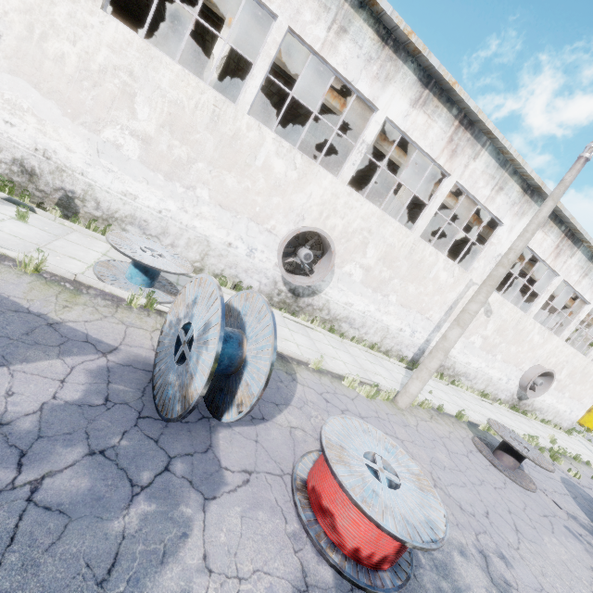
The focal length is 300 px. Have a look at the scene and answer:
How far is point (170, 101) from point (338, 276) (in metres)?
8.09

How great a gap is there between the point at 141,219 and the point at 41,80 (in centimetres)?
394

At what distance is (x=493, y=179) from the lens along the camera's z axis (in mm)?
12523

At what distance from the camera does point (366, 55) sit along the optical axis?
9438 millimetres

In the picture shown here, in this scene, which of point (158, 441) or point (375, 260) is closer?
point (158, 441)

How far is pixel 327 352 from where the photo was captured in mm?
10500

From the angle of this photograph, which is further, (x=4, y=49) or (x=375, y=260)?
(x=375, y=260)

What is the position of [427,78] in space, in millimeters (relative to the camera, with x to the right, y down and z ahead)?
(4522, -7526, 10227)

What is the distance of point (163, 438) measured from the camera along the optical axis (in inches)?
156

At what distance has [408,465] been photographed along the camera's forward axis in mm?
4840

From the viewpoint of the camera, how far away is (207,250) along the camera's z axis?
10.4 m

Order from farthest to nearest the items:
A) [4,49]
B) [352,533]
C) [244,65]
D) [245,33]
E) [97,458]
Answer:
[244,65] > [245,33] > [4,49] > [352,533] > [97,458]

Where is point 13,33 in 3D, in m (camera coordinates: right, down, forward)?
(-6.85, -6.36, 7.18)

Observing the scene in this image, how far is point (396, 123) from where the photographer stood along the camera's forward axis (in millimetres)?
10516

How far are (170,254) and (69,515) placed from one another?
6.42 metres

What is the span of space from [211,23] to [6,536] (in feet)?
70.9

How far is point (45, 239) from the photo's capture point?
7090 mm

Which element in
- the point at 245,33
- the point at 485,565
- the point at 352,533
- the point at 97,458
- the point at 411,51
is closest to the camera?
the point at 97,458

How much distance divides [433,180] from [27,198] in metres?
16.2

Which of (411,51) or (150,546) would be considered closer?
(150,546)

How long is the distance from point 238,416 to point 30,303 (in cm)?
398

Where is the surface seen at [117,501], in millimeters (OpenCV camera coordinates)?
(-1833, 2098, 3031)

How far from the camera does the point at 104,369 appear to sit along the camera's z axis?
449 centimetres
